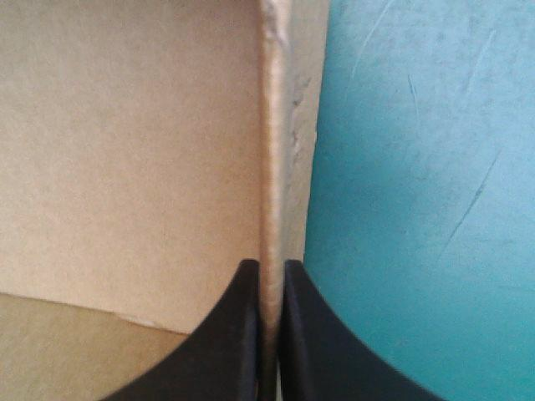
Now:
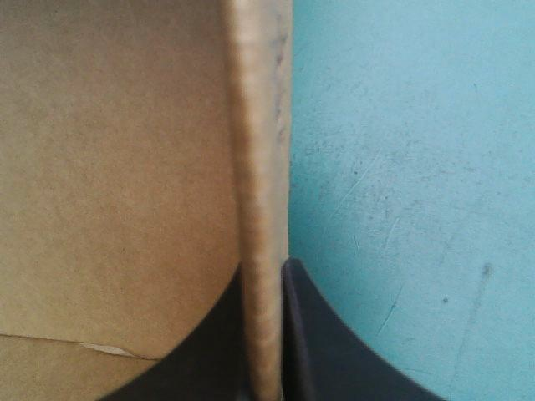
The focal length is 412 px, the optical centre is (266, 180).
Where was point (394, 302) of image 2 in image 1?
[482, 186]
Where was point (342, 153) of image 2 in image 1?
out of view
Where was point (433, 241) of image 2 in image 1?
out of view
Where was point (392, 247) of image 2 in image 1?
[481, 89]
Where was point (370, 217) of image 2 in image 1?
[439, 36]
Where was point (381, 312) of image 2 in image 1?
[457, 203]
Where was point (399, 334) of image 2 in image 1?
[488, 236]
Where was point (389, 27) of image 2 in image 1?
out of view
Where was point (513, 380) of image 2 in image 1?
out of view
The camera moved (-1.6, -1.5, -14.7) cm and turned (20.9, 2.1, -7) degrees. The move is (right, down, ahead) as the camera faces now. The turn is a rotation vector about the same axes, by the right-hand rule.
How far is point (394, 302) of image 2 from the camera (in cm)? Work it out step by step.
Match in image 1: (482, 186)
Lens distortion: small
Corrected for the turn = (482, 186) rotated by (-20.9, -2.1, 7) degrees = (469, 371)
Disparity in x = 469 - 394 = 75 px
Pixels from centre = 469 - 266 = 203 px
Depth = (focal length * move right - pixels from centre * move ahead) / disparity = (412 * (-1.6) - 203 * (-14.7)) / 75 = (-659.2 - (-2984.1)) / 75 = 2324.9 / 75 = 31.0 cm
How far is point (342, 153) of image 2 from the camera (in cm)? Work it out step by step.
Match in image 1: out of view, so can't triangulate
Estimated depth ~ 34.4 cm
